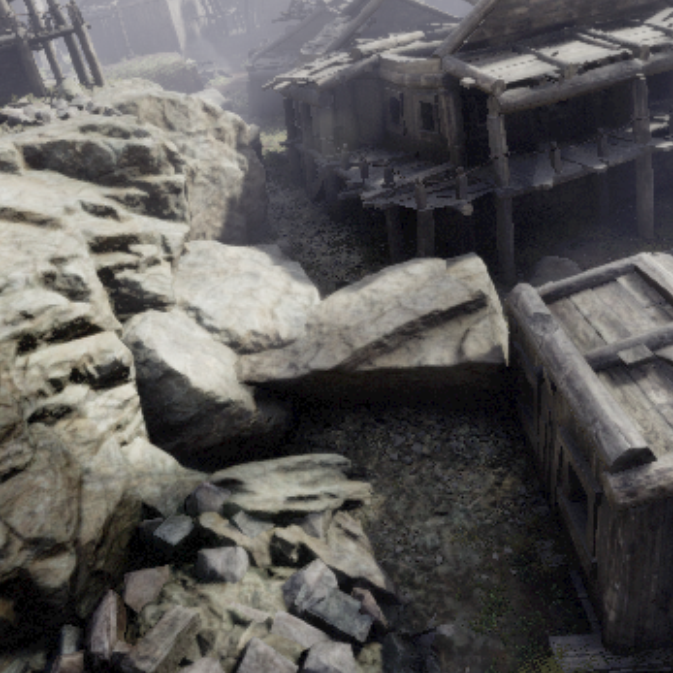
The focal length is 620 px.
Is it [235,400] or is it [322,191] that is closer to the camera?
[235,400]

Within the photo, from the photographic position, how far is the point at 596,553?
29.2 ft

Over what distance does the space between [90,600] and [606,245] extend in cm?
1561

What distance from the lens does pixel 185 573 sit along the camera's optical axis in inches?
389

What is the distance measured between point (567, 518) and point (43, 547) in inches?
288

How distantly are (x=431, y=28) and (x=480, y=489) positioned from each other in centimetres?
2426

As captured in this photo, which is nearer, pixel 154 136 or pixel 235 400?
pixel 235 400

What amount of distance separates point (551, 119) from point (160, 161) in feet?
38.0

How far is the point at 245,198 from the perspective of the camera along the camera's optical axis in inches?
808

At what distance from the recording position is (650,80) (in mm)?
21293

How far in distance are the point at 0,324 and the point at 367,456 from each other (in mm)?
6940

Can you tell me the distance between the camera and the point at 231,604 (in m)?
9.18

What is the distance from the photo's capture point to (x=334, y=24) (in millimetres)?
26964

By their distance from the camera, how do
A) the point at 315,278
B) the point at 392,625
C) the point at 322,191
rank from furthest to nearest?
the point at 322,191 → the point at 315,278 → the point at 392,625

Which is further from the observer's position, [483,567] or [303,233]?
[303,233]

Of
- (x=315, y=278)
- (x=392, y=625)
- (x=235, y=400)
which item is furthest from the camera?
(x=315, y=278)

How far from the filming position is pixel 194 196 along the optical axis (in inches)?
720

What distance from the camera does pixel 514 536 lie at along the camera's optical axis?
411 inches

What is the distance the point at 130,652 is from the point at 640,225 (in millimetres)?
16613

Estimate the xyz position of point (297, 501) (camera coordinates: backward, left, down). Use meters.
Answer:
(-10.85, 0.67, 2.61)

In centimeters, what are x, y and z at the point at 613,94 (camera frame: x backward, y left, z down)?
(-1878, -867, -765)

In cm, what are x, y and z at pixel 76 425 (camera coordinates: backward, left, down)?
(-1052, 433, 140)

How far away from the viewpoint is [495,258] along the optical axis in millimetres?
18050
